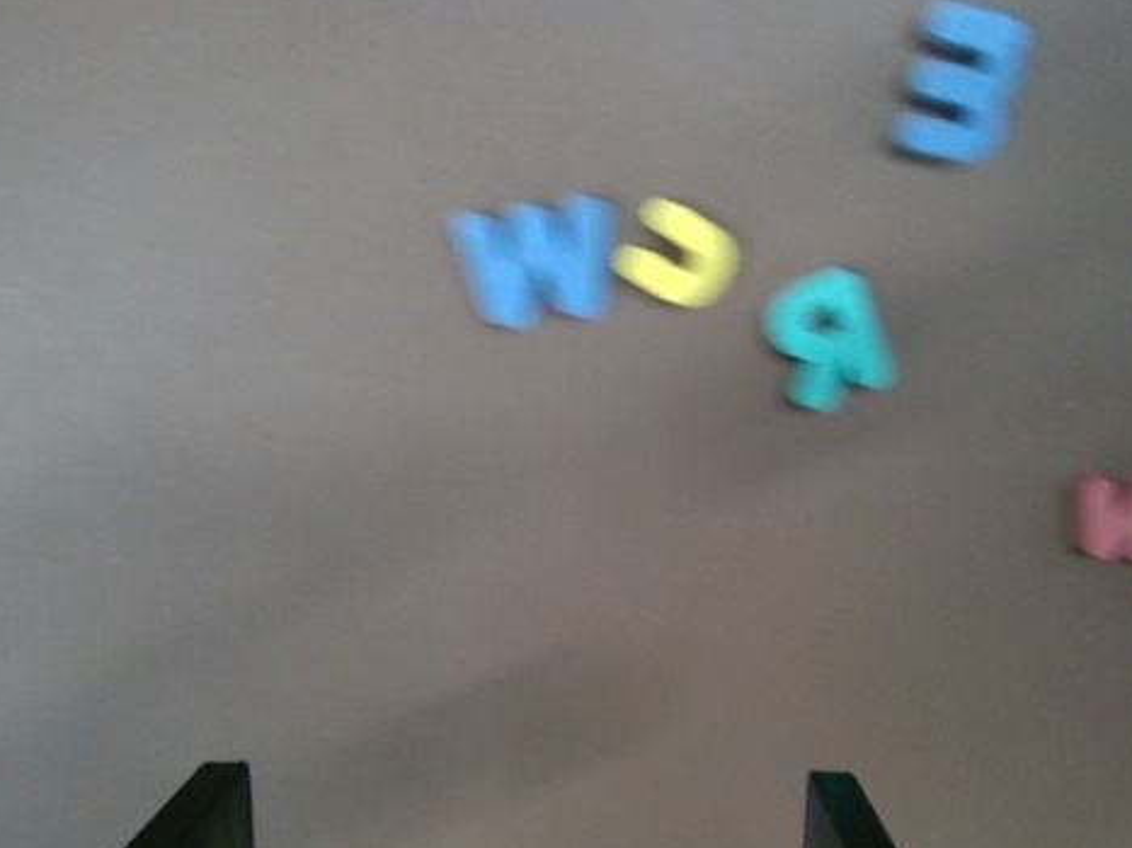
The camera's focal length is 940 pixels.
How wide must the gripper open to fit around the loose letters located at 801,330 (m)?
Around 0.03 meters across.
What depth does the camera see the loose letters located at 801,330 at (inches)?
Somewhere near 10 inches.
